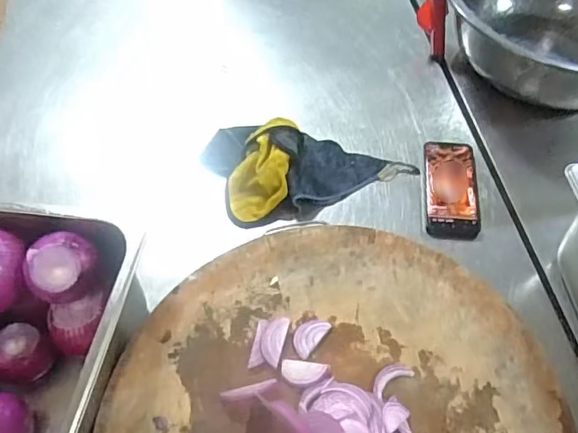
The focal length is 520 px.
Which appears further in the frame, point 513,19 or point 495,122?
point 513,19

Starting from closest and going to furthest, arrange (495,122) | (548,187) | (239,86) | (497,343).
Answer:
1. (497,343)
2. (548,187)
3. (495,122)
4. (239,86)

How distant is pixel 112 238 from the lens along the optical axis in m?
0.57

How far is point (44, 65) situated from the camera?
0.99 meters

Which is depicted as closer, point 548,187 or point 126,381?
point 126,381

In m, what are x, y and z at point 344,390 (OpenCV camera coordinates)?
(0.056, 0.176, 0.520)

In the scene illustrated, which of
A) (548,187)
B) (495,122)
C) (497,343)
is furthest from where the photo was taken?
(495,122)

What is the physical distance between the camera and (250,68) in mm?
985

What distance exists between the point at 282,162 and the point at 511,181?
363mm

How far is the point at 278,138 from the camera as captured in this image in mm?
760

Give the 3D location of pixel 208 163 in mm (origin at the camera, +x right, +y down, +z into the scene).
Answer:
(-123, -82, 810)

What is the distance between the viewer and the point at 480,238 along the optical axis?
0.71m

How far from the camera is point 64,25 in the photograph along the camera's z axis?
1.05 m

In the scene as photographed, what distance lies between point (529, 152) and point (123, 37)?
2.610 ft

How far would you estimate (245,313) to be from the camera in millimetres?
584

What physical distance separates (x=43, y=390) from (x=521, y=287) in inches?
23.56

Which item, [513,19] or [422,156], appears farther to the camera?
[513,19]

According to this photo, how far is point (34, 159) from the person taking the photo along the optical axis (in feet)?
2.77

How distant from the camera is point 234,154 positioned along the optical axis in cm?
81.4

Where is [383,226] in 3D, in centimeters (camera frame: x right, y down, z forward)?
(13.6, 1.5, 73.4)

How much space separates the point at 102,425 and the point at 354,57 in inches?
29.21

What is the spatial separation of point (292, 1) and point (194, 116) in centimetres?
37.2

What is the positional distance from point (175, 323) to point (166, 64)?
0.60 m
